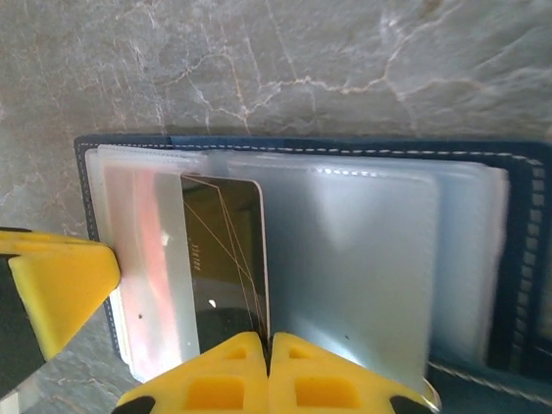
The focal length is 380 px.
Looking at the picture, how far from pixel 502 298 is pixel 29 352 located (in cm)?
13.1

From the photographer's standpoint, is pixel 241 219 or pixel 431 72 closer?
pixel 431 72

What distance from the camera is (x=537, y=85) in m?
0.071

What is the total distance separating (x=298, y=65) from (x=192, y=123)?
4.1cm

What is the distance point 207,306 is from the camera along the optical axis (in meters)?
0.119

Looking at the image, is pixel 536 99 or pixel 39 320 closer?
pixel 536 99

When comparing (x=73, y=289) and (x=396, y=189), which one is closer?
(x=396, y=189)

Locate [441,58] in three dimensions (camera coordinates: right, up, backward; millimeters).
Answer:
(34, 30, -78)

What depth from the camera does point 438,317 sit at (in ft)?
0.298

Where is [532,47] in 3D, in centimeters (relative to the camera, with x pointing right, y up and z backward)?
(4.7, 2.9, -7.0)

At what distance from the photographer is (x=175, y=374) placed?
2.77 inches

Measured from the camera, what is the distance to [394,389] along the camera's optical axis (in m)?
0.065

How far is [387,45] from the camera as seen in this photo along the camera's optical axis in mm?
83

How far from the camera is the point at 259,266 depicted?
0.335 feet

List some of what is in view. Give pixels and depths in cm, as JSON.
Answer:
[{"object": "dark glossy credit card", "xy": [227, 251], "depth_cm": 10.8}, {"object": "sleeve", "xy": [143, 271], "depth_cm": 14.1}]

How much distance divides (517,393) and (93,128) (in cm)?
15.8

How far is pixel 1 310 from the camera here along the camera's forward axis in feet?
0.359
